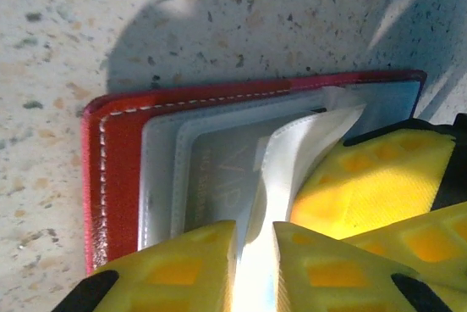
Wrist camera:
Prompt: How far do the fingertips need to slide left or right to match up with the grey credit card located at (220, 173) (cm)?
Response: left 0.9 cm

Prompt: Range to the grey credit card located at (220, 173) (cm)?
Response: 8.8 cm

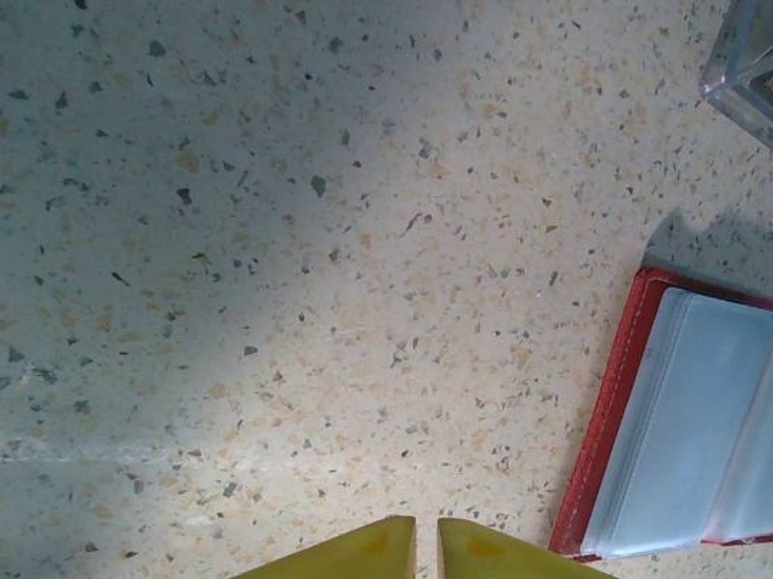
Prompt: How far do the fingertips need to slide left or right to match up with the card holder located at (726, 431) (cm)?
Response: right 11.1 cm

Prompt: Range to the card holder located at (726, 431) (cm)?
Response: 20.4 cm

